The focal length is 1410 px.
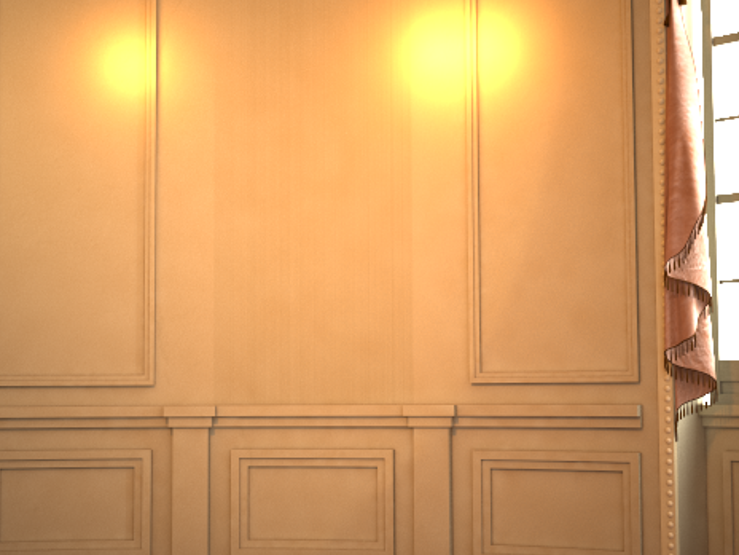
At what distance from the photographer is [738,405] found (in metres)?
5.32

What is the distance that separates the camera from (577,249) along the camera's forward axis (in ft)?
18.1

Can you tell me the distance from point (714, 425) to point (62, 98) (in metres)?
2.99

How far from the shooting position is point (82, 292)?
5917 mm

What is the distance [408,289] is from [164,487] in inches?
51.4

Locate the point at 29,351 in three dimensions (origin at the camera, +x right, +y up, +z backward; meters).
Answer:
(-1.41, -0.31, -5.87)

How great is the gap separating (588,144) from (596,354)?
2.70 ft

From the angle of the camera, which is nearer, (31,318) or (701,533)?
(701,533)

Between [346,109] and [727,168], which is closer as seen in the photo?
[727,168]

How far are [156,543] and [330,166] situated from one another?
5.65ft

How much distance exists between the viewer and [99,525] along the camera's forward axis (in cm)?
585

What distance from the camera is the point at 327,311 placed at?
5871 millimetres

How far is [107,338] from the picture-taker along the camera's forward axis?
5.91m

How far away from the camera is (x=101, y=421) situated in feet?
19.2

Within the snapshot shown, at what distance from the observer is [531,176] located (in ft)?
18.5

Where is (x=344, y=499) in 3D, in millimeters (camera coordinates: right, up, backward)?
(-102, -912, -5795)

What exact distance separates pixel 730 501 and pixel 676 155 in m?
1.33

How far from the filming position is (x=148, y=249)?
19.5ft

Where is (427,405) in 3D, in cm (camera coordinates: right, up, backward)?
(23, -51, -564)

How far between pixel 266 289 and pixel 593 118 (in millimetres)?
1519
